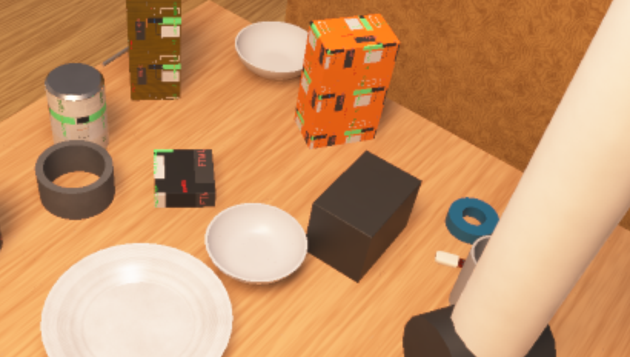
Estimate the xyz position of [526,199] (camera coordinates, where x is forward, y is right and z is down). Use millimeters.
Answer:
(558, 150, 15)

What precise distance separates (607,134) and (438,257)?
1.676ft

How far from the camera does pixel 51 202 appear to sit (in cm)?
93.2

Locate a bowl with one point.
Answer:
(272, 50)

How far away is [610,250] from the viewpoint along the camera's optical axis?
1044 millimetres

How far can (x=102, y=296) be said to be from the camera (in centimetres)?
86.9

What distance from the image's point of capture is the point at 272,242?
37.93 inches

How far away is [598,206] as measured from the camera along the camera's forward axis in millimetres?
523

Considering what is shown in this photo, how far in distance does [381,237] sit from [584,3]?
561 millimetres

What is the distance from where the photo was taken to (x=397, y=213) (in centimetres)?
92.9

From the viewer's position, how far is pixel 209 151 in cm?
102.9

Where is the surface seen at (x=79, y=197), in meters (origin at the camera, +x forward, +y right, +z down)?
(0.922, -0.288, 0.023)

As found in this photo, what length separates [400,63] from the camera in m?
1.497

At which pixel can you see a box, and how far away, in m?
(361,214), 0.903 m
